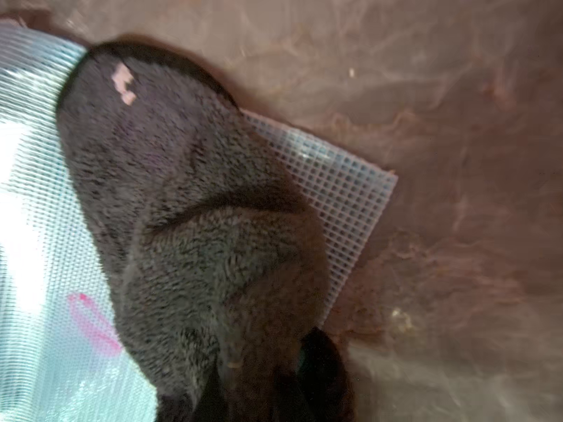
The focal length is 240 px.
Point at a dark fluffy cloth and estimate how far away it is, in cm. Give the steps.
Pixel: (160, 135)
Opposite edges: (100, 257), (301, 197)
Size in pixels = sqrt((301 - 100)^2 + (257 - 197)^2) = 210 px
Real size ≈ 9.2 cm
Distance from the camera = focal length * real size / size in pixels = 240 * 9.2 / 210 = 10.5 cm
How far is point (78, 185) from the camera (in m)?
0.10
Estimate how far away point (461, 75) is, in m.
0.08
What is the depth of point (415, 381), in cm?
9.9
